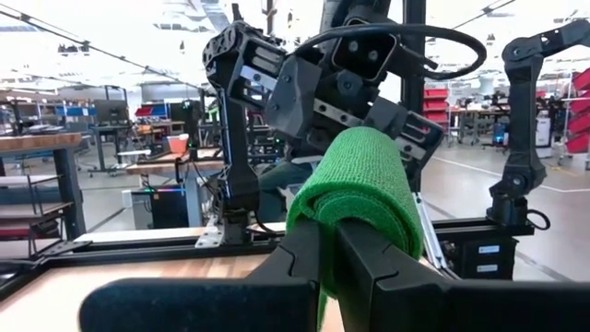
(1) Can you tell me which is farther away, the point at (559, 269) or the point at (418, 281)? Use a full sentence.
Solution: Between the point at (559, 269) and the point at (418, 281), the object deeper in the scene is the point at (559, 269).
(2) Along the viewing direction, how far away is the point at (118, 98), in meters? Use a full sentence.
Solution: The point at (118, 98) appears at a camera distance of 4.83 meters.
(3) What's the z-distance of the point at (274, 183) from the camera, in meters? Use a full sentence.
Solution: The point at (274, 183) appears at a camera distance of 2.31 meters.
